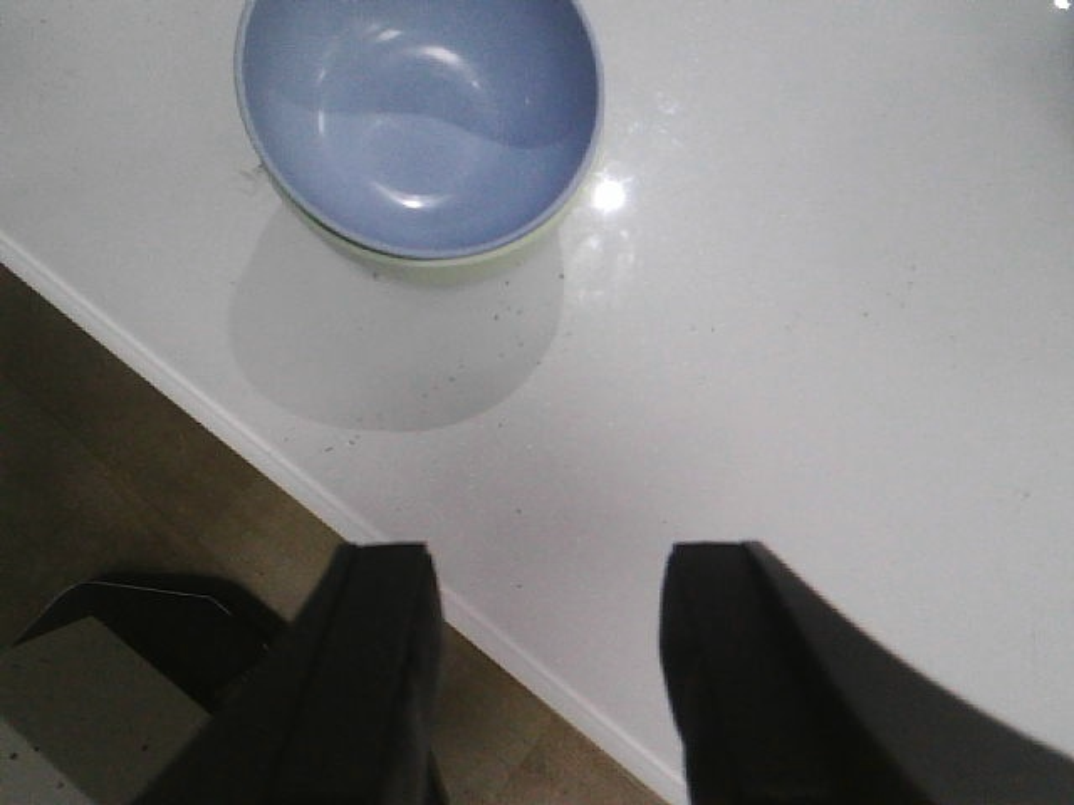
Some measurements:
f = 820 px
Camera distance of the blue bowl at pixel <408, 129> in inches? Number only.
14.4
